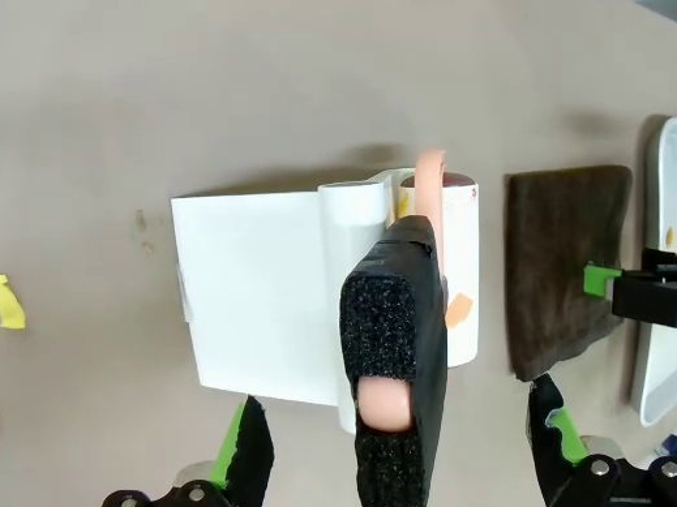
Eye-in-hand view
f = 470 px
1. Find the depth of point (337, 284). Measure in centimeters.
Roughly 19.0 cm.
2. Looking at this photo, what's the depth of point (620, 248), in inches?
Roughly 16.1 in.
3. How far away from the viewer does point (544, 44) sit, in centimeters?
Roughly 32.6 cm.
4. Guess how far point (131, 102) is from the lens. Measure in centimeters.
Roughly 21.3 cm.
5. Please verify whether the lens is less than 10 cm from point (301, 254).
No.
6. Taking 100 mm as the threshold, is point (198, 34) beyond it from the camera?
Yes.
